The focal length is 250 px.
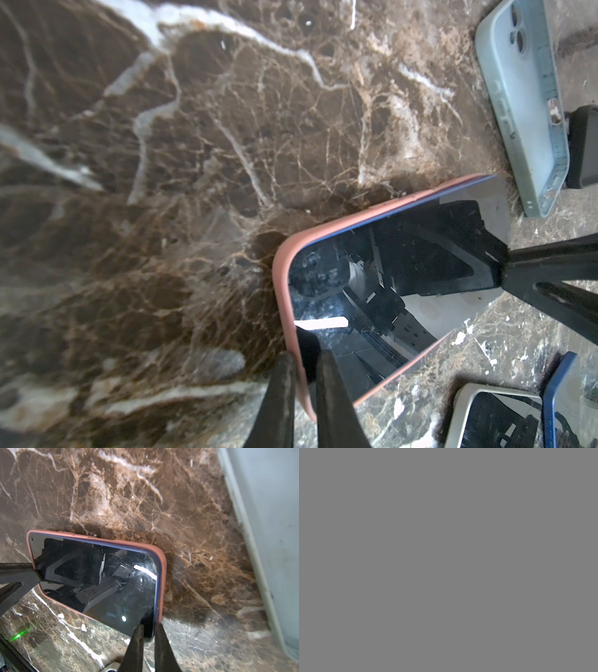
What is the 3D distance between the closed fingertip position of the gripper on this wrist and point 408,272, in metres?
0.061

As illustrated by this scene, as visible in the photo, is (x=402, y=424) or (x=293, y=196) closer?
(x=293, y=196)

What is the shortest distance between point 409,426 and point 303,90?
176mm

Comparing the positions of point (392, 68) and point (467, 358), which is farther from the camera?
point (467, 358)

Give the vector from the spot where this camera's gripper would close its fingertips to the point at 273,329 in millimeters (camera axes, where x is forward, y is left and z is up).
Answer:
(4, 11, 12)

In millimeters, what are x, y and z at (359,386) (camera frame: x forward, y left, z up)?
(105, -26, -64)

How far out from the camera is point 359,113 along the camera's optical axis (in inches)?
4.45

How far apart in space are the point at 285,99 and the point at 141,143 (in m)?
0.051

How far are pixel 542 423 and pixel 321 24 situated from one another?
371 millimetres

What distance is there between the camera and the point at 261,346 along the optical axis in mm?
96

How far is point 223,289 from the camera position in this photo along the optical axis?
0.289ft

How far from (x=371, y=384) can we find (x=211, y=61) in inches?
5.21

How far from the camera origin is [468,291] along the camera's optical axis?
0.140 metres

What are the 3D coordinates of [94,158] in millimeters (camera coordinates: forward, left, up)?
(70, 56, 17)

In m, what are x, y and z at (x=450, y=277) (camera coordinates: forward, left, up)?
(0.130, -0.080, -0.026)

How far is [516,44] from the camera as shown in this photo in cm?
17.4

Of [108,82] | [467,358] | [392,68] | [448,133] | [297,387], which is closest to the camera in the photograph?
[108,82]

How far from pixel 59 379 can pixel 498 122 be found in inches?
9.86

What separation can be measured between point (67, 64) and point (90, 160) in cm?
2.3

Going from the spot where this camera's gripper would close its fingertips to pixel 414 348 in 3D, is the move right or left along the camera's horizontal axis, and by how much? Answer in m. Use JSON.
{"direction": "right", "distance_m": 0.055}

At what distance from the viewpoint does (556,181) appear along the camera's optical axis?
0.710 ft

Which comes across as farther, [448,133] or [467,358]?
[467,358]

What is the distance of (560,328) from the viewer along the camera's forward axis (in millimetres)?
256

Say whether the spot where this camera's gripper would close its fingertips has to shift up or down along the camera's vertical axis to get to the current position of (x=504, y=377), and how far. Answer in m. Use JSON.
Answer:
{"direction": "down", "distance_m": 0.065}

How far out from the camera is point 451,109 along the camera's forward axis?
146 mm

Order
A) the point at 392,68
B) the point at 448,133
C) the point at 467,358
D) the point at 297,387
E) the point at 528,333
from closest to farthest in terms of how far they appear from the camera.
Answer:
the point at 297,387, the point at 392,68, the point at 448,133, the point at 467,358, the point at 528,333

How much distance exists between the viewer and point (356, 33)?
4.32 inches
